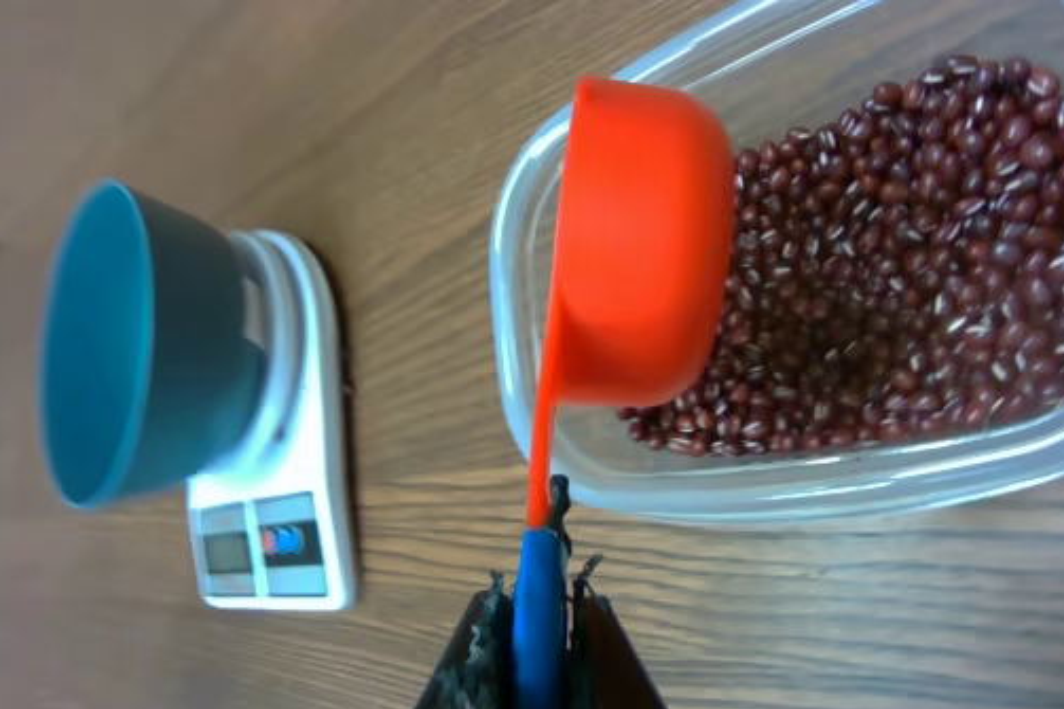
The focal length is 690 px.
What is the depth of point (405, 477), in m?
0.343
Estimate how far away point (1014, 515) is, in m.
0.182
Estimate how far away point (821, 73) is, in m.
0.224
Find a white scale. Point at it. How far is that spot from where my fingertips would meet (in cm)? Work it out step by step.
Where the fingertips would meet: pixel (562, 630), depth ≈ 9.5 cm
White scale: pixel (269, 528), depth ≈ 38.3 cm
Ahead = object depth − fingertip depth = 38.3 − 9.5 = 28.8 cm
Right of the fingertips ≈ -16.4 cm
Down from the fingertips ≈ 4.9 cm
Distance = √(ahead² + right² + down²) = √(28.8² + (-16.4)² + 4.9²) = 33.5 cm
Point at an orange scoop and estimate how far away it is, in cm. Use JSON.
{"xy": [646, 189], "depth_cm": 11.3}
